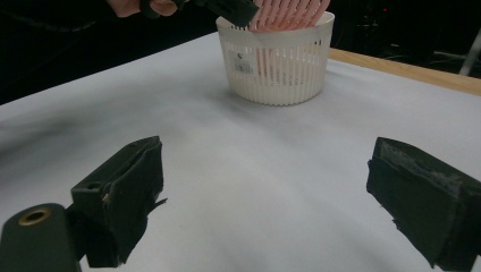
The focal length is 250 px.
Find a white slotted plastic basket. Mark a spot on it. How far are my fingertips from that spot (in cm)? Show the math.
Where the fingertips would meet: at (259, 150), depth ~ 11.2 cm
White slotted plastic basket: at (276, 56), depth ~ 28.9 cm
Ahead = object depth - fingertip depth = 28.9 - 11.2 = 17.7 cm
Right of the fingertips ~ 3.4 cm
Down from the fingertips ~ -10.0 cm
Straight-line distance = sqrt(ahead**2 + right**2 + down**2) = sqrt(17.7**2 + 3.4**2 + (-10.0)**2) = 20.6 cm
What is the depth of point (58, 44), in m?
0.28
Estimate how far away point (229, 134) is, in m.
0.30
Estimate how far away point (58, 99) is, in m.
0.43
